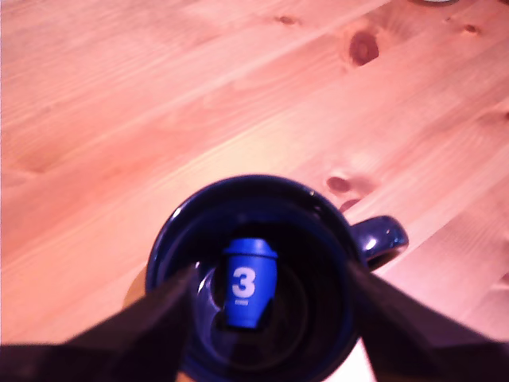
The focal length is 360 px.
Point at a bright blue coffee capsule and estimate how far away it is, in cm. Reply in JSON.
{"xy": [251, 268], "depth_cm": 18.3}
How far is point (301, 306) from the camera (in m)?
0.20
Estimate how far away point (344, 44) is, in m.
0.32
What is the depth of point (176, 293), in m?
0.11
